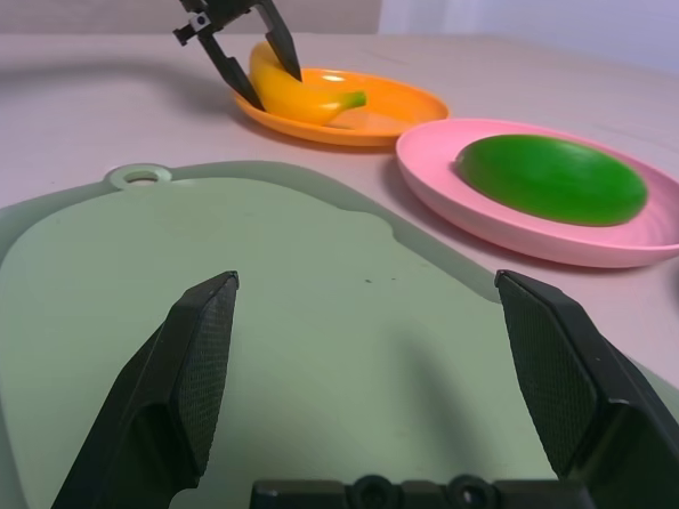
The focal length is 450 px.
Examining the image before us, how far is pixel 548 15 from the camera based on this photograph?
881 mm

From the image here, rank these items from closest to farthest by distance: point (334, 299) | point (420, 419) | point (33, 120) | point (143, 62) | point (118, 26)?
1. point (420, 419)
2. point (334, 299)
3. point (33, 120)
4. point (143, 62)
5. point (118, 26)

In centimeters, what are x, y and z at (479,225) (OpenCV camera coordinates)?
(7.7, -1.6, 24.8)

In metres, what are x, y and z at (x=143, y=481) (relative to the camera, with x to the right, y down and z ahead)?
(-0.034, 0.039, 0.075)

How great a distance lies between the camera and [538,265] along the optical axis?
0.24m

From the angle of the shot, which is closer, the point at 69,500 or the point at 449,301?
the point at 69,500

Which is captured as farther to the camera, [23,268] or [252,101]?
[252,101]

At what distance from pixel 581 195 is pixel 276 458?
0.24 meters

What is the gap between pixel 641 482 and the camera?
71mm

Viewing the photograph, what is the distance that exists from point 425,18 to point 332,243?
1019 millimetres

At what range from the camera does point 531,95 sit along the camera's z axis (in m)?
0.56

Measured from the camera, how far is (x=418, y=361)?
0.18 meters

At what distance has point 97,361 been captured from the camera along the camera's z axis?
158 mm

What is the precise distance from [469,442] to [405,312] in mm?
64

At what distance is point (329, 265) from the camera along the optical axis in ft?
0.73

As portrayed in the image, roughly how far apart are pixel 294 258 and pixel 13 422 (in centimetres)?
12.8

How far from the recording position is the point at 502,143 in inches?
11.70

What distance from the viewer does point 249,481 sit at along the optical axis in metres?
0.13

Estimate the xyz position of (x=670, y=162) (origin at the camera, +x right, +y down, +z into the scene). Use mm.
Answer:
(299, -83, 410)

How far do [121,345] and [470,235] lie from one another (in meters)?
0.19

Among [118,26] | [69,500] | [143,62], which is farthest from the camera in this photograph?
[118,26]

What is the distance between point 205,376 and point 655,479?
82 mm

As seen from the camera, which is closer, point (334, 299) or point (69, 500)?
point (69, 500)
